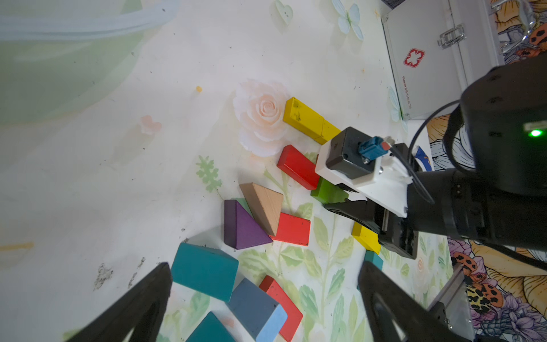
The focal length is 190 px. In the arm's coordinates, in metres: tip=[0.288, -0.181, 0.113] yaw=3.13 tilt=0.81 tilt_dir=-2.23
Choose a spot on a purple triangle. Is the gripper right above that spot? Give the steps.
Purple triangle: at (244, 233)
Going straight down, the gripper lands at: (207, 236)
Gap right in the picture ~ 0.025 m
Gap up in the picture ~ 0.004 m
Picture right, in the arm's axes = (cos(yaw), sin(yaw)) = (cos(3.13), sin(3.13)) = (-1.000, 0.012)
Picture up, in the arm's axes = (-sin(yaw), cos(yaw)) = (-0.012, -1.000)
Move = gap right * picture right + gap up * picture up = 0.025 * (-1.000, 0.012) + 0.004 * (-0.012, -1.000) = (-0.025, -0.004) m
Target = tip + move = (0.288, -0.181) + (-0.025, -0.004) = (0.263, -0.185) m
Distance to move = sqrt((-0.025)**2 + (-0.004)**2) = 0.025 m
Lined up (within 0.02 m)? 0.025 >= 0.02, so no
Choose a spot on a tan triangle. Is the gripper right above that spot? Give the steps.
Tan triangle: at (265, 201)
Going straight down, the gripper lands at: (207, 236)
Gap right in the picture ~ 0.050 m
Gap up in the picture ~ 0.032 m
Picture right, in the arm's axes = (cos(yaw), sin(yaw)) = (cos(3.13), sin(3.13)) = (-1.000, 0.012)
Picture up, in the arm's axes = (-sin(yaw), cos(yaw)) = (-0.012, -1.000)
Move = gap right * picture right + gap up * picture up = 0.050 * (-1.000, 0.012) + 0.032 * (-0.012, -1.000) = (-0.050, -0.031) m
Target = tip + move = (0.288, -0.181) + (-0.050, -0.031) = (0.238, -0.212) m
Distance to move = sqrt((-0.050)**2 + (-0.031)**2) = 0.059 m
Lined up (within 0.02 m)? 0.059 >= 0.02, so no
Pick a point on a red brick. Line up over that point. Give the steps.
Red brick: at (293, 163)
Going straight down, the gripper lands at: (207, 236)
Gap right in the picture ~ 0.101 m
Gap up in the picture ~ 0.074 m
Picture right, in the arm's axes = (cos(yaw), sin(yaw)) = (cos(3.13), sin(3.13)) = (-1.000, 0.012)
Picture up, in the arm's axes = (-sin(yaw), cos(yaw)) = (-0.012, -1.000)
Move = gap right * picture right + gap up * picture up = 0.101 * (-1.000, 0.012) + 0.074 * (-0.012, -1.000) = (-0.102, -0.073) m
Target = tip + move = (0.288, -0.181) + (-0.102, -0.073) = (0.186, -0.254) m
Distance to move = sqrt((-0.102)**2 + (-0.073)**2) = 0.125 m
Lined up to begin with (within 0.02 m)? 0.125 >= 0.02, so no
